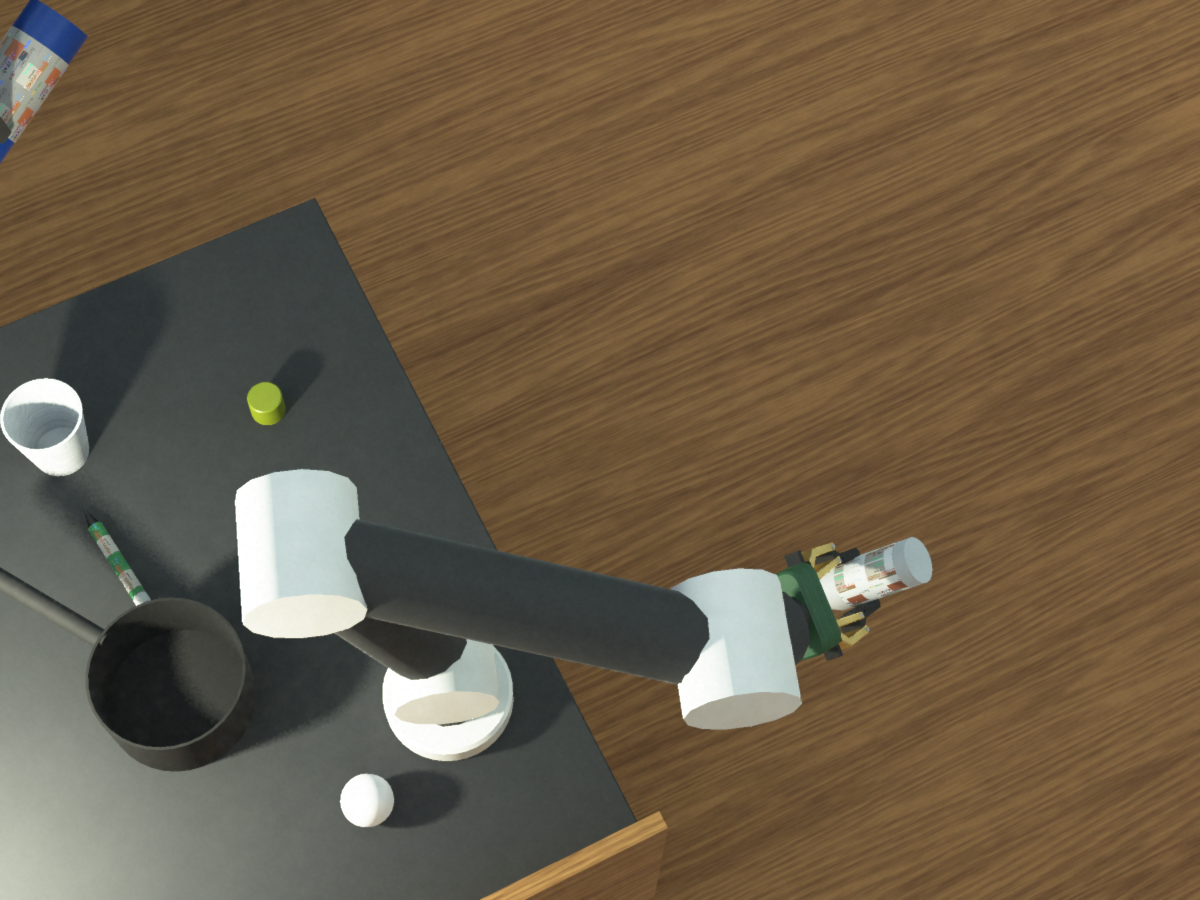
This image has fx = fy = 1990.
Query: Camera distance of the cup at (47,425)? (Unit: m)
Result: 2.32 meters
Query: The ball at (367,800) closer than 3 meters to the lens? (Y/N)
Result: Y
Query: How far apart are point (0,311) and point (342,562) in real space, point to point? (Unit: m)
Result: 1.68 meters
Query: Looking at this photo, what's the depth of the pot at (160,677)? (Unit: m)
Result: 2.21 meters
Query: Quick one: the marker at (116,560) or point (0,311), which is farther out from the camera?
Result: point (0,311)
